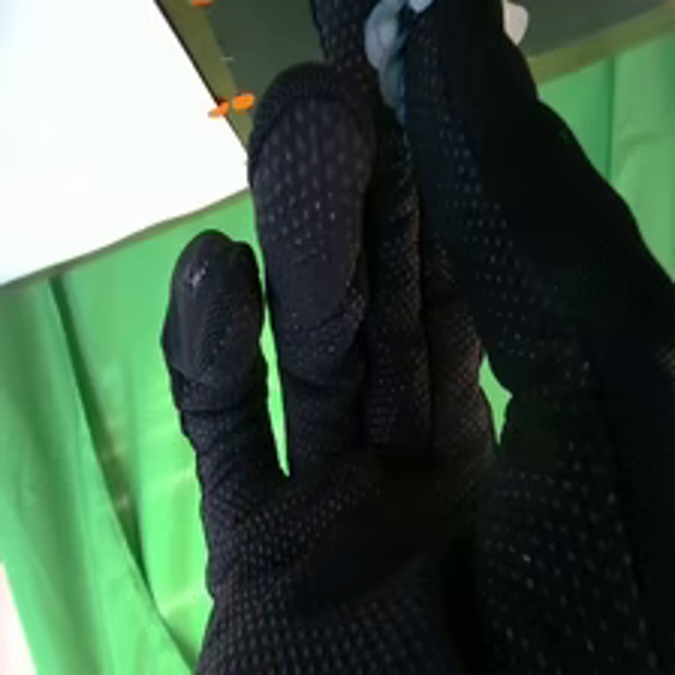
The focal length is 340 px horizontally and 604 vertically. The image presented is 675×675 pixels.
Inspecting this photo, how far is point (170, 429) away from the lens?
908 millimetres

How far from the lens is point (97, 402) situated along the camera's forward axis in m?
0.870

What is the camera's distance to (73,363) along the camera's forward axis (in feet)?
2.801

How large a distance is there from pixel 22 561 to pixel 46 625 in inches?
4.30

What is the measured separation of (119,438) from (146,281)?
0.795 feet

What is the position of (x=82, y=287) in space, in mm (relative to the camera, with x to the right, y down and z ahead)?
(-648, -66, 847)

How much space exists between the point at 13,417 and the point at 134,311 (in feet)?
1.035

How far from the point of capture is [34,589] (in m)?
0.861

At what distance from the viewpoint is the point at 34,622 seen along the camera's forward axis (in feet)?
2.830

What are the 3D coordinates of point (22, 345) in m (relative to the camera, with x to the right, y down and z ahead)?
(-0.783, 0.014, 0.831)

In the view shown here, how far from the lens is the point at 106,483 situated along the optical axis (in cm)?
88.1

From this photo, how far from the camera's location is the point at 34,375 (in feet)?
2.759

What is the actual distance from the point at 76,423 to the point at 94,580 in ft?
0.779

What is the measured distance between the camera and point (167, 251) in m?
0.877

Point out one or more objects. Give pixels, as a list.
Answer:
- pale blue flower [390,43]
